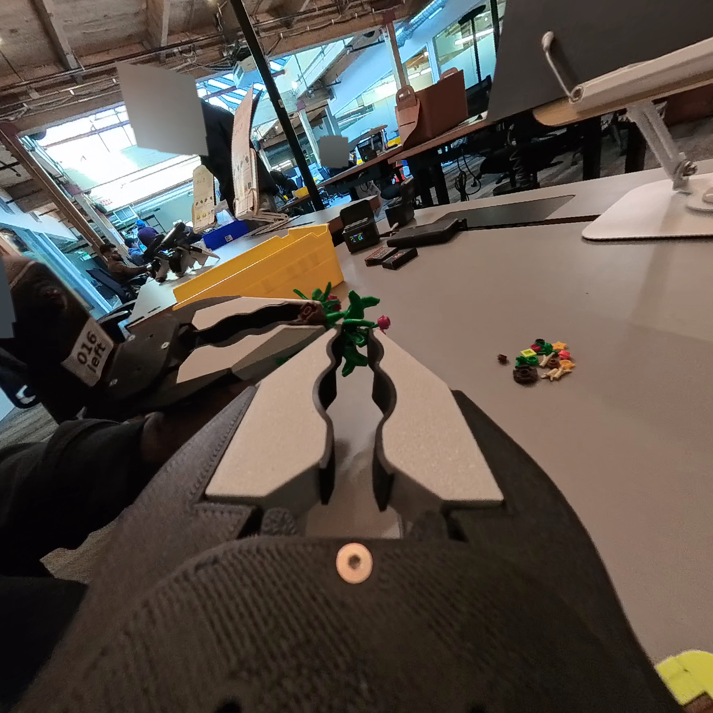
Input: Work out how far the green leafy stem at (353, 339) is from the camera's viewpoint.
Output: about 15.0 centimeters
Input: please estimate depth for the spot at (543, 121)
Output: about 33.2 centimeters
Input: How far into the scene is the spot at (343, 528), counting from the camera?
Output: about 18.2 centimeters
Input: Let me know the depth of the spot at (536, 348).
Output: about 23.2 centimeters
Input: What is the range offset of the spot at (213, 169) behind the yellow bin at (270, 266)?
Output: about 133.3 centimeters
